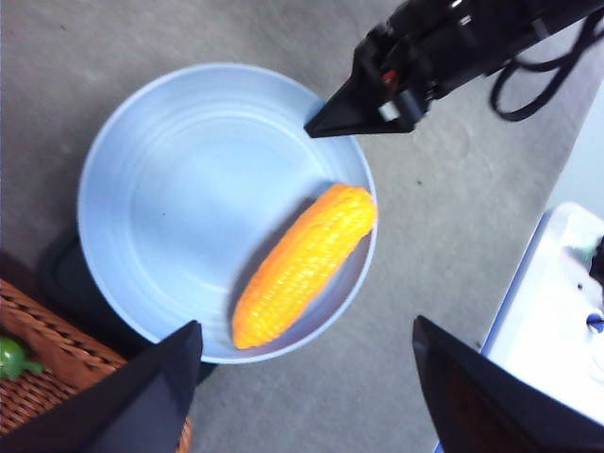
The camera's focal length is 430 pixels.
Between the green pepper @ (13, 359) and the image centre, which has the smaller pixel x-coordinate, the centre or the object?
The object.
If the green pepper @ (13, 359) should be pushed toward the corn, do the fingers go on its right or left side in the camera image?
Left.
Printing this photo line by line beginning at the top, would the green pepper @ (13, 359) start printing earlier than the corn?
No.
